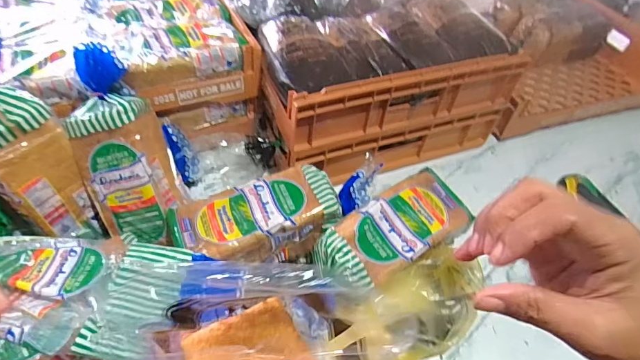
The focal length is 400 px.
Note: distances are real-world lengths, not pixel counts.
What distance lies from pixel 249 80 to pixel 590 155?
77.9 cm

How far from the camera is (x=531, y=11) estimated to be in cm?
122.0

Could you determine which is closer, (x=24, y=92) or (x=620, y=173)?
(x=24, y=92)

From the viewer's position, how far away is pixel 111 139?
23.94 inches

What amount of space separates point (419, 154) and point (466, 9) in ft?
1.011

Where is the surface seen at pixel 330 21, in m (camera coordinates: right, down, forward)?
(0.019, -0.317, 0.814)

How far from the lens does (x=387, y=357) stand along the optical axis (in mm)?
573

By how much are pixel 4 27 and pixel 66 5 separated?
122 millimetres

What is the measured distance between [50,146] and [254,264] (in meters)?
0.357

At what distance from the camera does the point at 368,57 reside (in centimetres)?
73.8

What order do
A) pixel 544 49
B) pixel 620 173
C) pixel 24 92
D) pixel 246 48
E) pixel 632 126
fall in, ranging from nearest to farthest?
pixel 24 92 < pixel 246 48 < pixel 620 173 < pixel 632 126 < pixel 544 49

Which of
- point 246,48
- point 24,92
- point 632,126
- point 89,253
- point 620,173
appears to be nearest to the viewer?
point 89,253

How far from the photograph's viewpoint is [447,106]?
79.2 cm

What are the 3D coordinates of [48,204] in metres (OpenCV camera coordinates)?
(-0.426, 0.038, 0.608)

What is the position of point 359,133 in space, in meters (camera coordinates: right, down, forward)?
(0.072, -0.087, 0.750)

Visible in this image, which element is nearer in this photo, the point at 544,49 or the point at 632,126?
the point at 632,126

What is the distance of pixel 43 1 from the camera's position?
813mm

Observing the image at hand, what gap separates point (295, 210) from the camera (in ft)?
2.052

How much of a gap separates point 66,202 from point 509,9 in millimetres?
1236

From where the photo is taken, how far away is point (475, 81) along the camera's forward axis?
0.769 meters

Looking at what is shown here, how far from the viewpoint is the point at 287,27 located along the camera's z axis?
747 mm

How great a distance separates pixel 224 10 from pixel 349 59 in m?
0.288

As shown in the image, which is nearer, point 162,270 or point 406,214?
point 162,270
